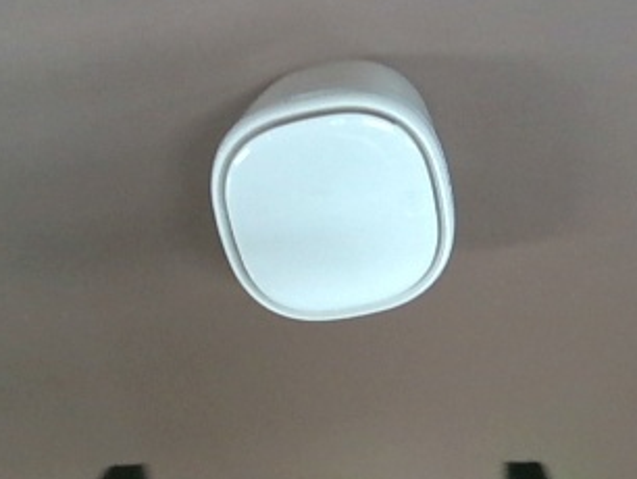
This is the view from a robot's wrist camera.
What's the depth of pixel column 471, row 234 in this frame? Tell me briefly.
That's 594 mm.

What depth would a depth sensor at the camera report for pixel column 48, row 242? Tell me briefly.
Estimated at 627 mm.

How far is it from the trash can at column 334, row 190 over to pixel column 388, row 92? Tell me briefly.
Just about 70 mm.

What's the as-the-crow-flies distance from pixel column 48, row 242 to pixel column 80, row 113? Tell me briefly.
roughly 107 mm

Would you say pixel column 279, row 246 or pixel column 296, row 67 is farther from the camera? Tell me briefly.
Pixel column 296, row 67 lies farther out.

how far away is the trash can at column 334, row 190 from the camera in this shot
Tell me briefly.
Depth: 448 mm.

